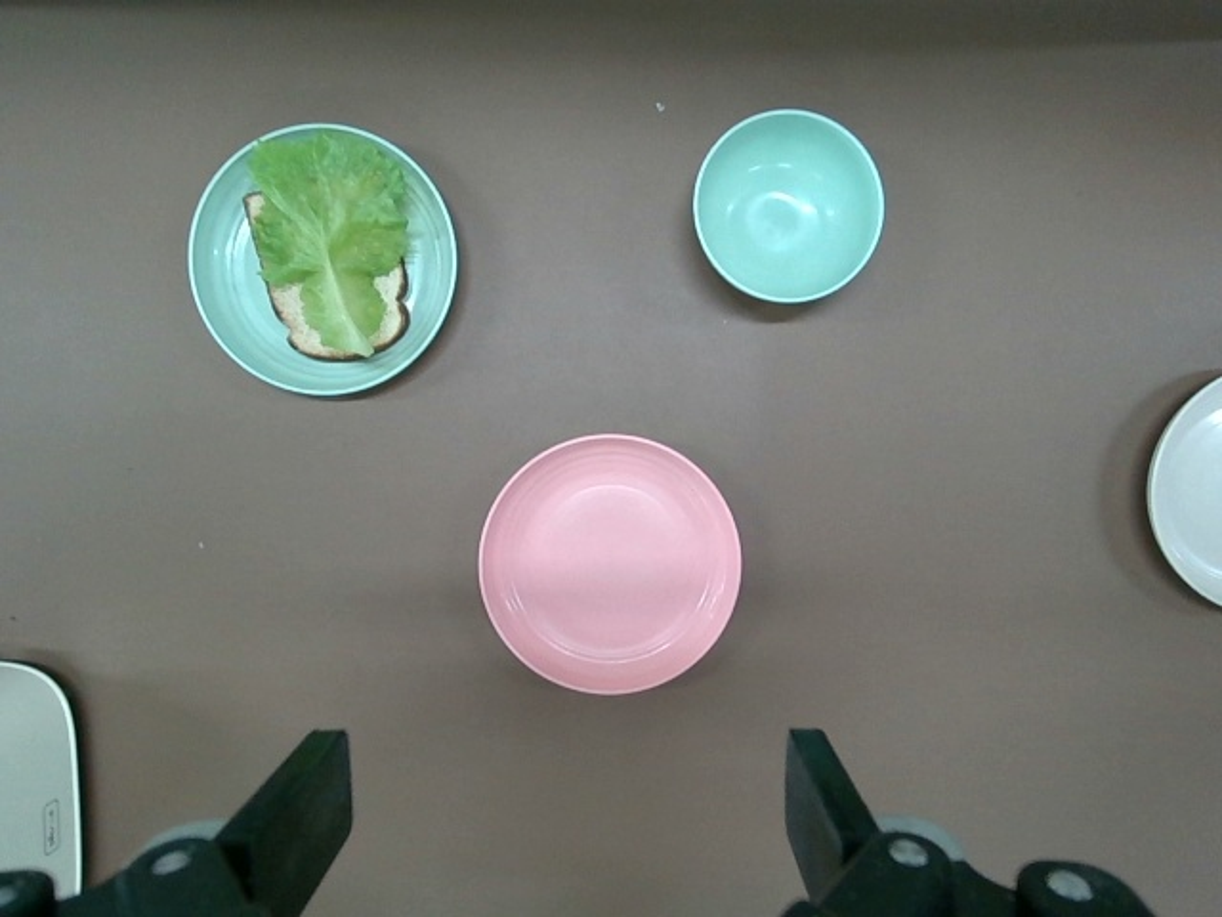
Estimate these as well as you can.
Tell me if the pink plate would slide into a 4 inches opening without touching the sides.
no
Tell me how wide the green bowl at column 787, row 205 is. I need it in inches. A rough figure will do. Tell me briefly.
5 inches, roughly.
